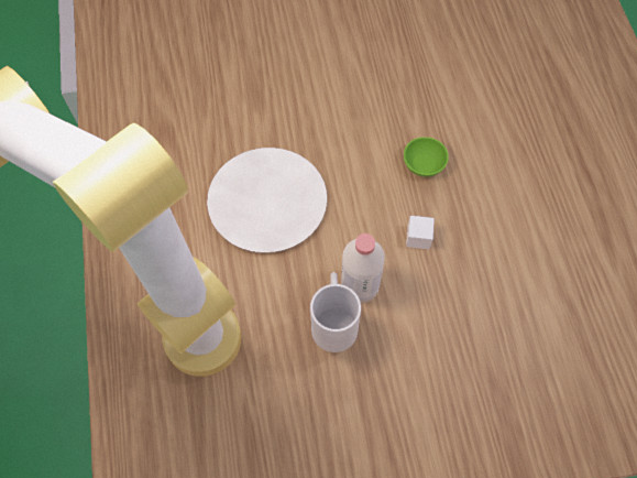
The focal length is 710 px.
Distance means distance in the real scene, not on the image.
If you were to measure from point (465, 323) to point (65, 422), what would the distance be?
4.009 feet

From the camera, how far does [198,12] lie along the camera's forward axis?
1490mm

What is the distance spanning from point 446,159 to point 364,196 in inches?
6.44

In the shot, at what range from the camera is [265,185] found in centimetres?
130.2

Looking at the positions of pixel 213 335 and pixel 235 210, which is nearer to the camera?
pixel 213 335

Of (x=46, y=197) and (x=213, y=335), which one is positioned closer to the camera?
(x=213, y=335)

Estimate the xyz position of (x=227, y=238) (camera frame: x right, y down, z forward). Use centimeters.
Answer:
(-15.9, -0.1, 124.2)

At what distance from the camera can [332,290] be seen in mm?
1118

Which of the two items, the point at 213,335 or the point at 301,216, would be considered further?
the point at 301,216

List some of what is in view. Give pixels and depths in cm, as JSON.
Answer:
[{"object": "bowl", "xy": [426, 156], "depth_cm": 132.7}, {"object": "mug", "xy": [335, 314], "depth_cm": 119.1}, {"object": "plate", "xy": [266, 199], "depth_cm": 128.8}, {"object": "block", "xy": [419, 232], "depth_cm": 121.6}]

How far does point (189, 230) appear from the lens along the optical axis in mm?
1266

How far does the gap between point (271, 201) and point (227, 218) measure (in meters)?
0.09

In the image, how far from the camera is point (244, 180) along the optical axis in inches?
51.44

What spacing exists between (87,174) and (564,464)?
821mm

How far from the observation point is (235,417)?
1120 millimetres

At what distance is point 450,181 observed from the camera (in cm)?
130.8

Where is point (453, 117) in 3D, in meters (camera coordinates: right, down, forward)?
(0.260, -0.234, 1.371)

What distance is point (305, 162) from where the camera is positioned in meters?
1.31
